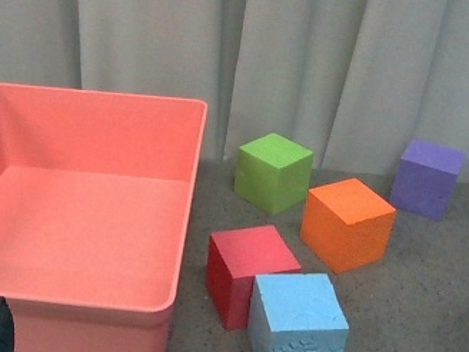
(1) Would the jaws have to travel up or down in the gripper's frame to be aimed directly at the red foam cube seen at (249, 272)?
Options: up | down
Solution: down
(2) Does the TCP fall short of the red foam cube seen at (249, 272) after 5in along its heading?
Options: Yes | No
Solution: Yes
